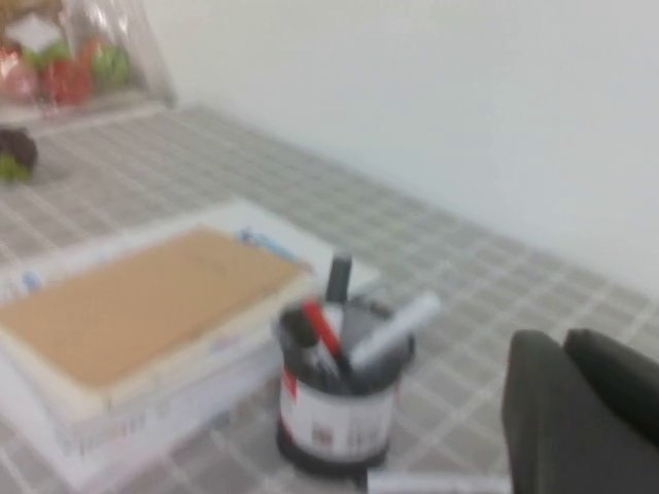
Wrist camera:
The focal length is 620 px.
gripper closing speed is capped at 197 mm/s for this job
**Taking 800 millimeters as the threshold, is point (186, 111) beyond it from the camera?**
Yes

**From this vantage point, how far off is point (396, 304)? Roughly is fine.**
The camera is 616 millimeters from point (396, 304).

**Of the two, point (559, 418) and the pen located at (320, 327), which one is farther back?**
Farther: the pen located at (320, 327)

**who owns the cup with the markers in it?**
i can't tell who owns it from a photo.

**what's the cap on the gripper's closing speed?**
197 mm/s

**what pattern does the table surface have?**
grey stripes or slats with light lines

**Which of point (41, 133) and the holder located at (336, 412) is the camera farther from?**
Point (41, 133) is the more distant one.

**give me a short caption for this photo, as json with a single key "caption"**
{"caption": "a cup of markers beside a white box on a grey striped table"}

